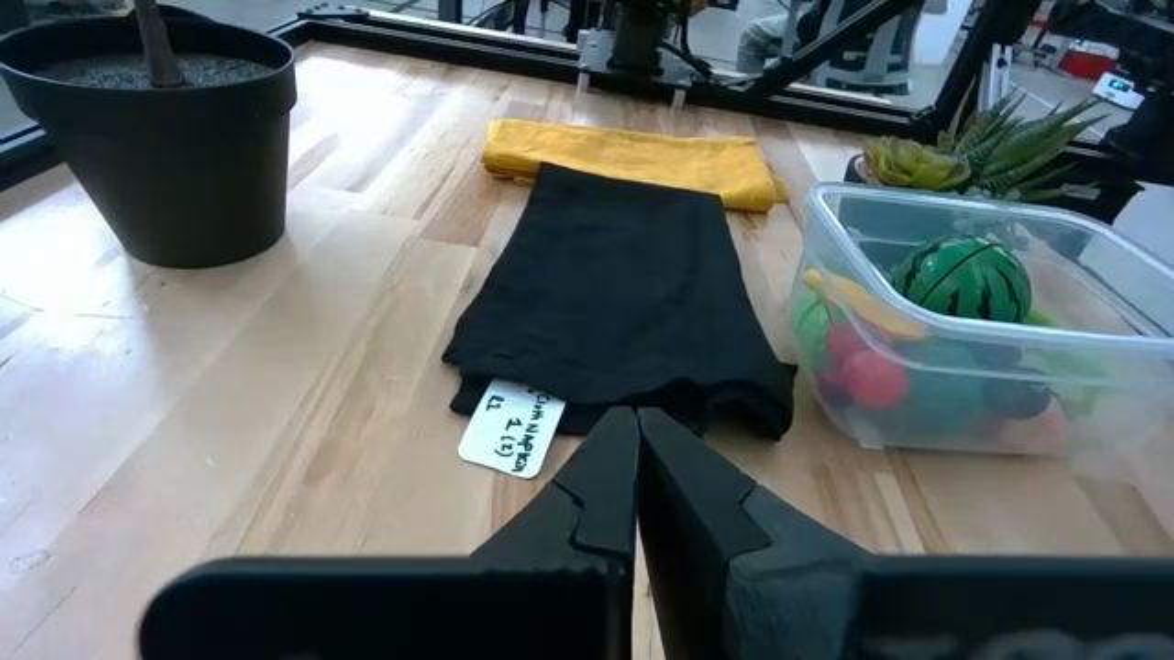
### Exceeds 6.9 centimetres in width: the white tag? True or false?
False

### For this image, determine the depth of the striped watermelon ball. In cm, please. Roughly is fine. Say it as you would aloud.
Twenty-eight centimetres

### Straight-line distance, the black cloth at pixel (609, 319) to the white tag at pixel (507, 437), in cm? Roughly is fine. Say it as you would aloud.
Nine centimetres

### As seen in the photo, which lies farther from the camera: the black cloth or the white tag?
The black cloth

